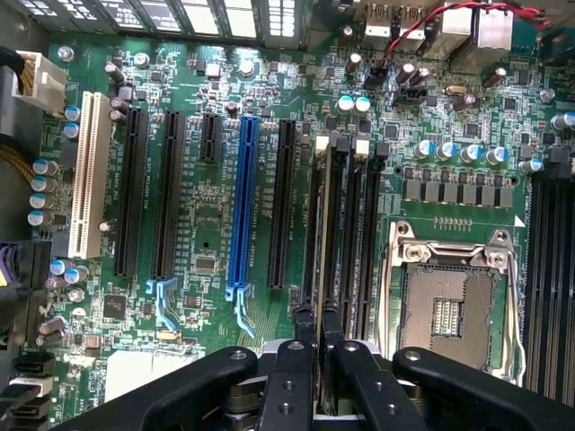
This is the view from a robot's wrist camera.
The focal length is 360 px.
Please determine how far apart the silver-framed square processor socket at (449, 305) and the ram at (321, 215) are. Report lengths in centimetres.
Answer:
About 8.6 centimeters.
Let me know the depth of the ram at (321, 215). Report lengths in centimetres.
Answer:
About 19.1 centimeters.
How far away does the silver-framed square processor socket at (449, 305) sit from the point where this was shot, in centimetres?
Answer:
About 19.3 centimeters.
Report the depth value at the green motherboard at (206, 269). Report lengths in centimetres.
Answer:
About 19.3 centimeters.
